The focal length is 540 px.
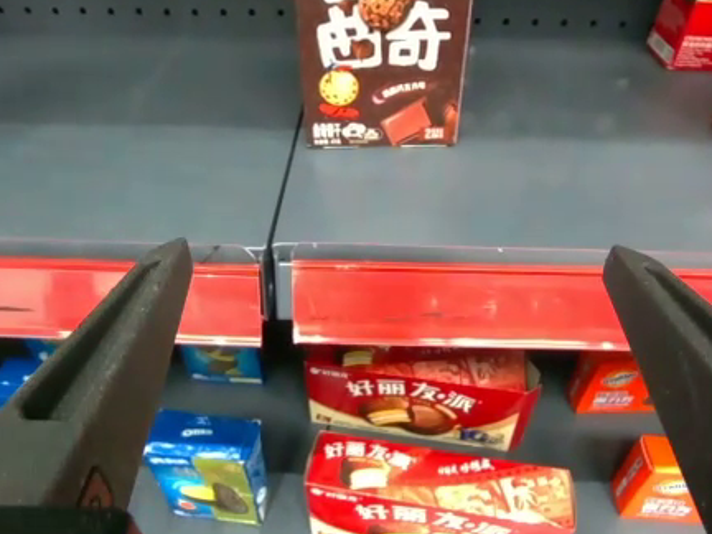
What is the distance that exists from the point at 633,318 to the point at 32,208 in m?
0.298

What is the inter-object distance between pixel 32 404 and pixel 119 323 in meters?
0.020

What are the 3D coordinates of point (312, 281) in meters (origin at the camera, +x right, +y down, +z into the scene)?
(-0.021, 0.007, 0.271)

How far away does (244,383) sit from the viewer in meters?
0.682

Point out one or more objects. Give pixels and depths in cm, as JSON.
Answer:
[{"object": "blue packet", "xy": [205, 463], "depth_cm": 50.3}]

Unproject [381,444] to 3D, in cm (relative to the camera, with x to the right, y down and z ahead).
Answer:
(2.3, 15.6, 47.4)

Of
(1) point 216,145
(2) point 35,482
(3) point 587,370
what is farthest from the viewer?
(3) point 587,370

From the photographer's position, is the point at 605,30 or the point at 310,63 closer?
the point at 310,63

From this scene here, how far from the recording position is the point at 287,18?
0.472 meters

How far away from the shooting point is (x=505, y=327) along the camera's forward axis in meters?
0.277

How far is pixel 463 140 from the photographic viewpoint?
35.0cm

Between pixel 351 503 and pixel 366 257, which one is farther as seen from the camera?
pixel 351 503

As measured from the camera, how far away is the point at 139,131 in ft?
1.177

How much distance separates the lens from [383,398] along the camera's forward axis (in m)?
0.599

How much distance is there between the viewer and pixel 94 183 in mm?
312

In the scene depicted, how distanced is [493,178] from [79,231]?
0.227 m

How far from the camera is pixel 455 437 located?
61.8cm

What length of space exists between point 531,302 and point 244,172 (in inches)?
7.05
